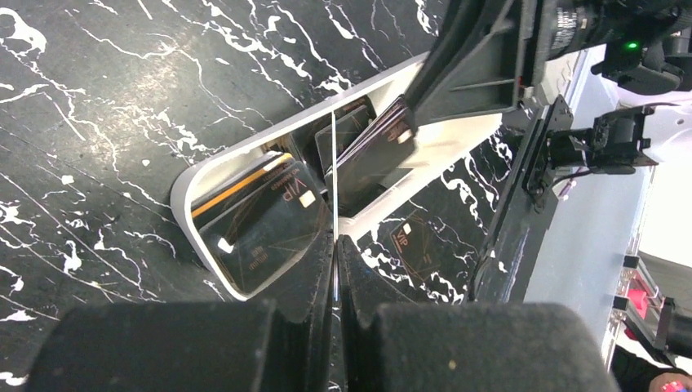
The depth of the spot at pixel [491, 209] is 51.6 centimeters.
Between the spot at pixel [36, 114] and the spot at pixel [491, 209], the distance is 51.4 centimeters.
The actual distance between the spot at pixel [74, 368] and the spot at pixel [638, 206] is close to 117.6 centimeters.
The z-distance from the camera to the spot at pixel [168, 274] is 27.1 centimeters.
The image puts the spot at pixel [570, 132] at a depth of 56.3 centimeters.
The spot at pixel [36, 114] has a depth from the camera of 22.4 centimeters.
